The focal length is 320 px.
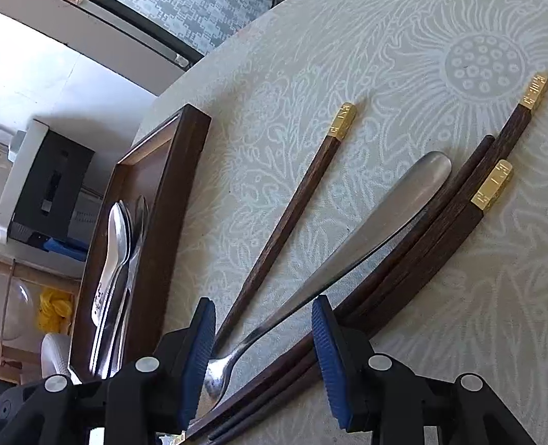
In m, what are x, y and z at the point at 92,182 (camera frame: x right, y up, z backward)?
(-0.752, 0.166, -1.148)

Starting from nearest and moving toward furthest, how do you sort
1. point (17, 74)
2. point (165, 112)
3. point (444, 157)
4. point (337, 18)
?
point (444, 157) → point (337, 18) → point (165, 112) → point (17, 74)

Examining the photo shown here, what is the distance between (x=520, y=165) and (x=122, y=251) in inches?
11.63

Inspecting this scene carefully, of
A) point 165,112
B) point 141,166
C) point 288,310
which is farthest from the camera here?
point 165,112

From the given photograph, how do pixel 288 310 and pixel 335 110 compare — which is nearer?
pixel 288 310

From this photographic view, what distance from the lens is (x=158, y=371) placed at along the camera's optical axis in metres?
0.077

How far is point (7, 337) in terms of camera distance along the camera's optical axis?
88.8 cm

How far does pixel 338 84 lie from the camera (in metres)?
0.181

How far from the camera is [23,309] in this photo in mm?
1003

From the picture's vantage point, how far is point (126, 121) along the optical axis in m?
0.796

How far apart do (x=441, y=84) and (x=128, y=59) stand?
76.0cm

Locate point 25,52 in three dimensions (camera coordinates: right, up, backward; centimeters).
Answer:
(-60.1, 41.9, -50.4)

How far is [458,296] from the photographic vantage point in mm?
99

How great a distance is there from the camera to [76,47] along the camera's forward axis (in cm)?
53.7

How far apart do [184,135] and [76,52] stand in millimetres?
560

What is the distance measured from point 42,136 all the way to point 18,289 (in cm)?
68.8

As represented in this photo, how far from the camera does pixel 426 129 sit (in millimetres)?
130

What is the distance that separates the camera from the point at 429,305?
0.347 feet

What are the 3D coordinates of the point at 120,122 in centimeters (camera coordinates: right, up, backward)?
(-44.1, 28.8, -79.9)

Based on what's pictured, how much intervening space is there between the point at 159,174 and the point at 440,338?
28.7 centimetres

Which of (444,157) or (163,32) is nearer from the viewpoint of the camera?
(444,157)

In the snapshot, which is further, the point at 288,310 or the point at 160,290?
the point at 160,290

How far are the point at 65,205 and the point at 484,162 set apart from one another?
41.57 inches
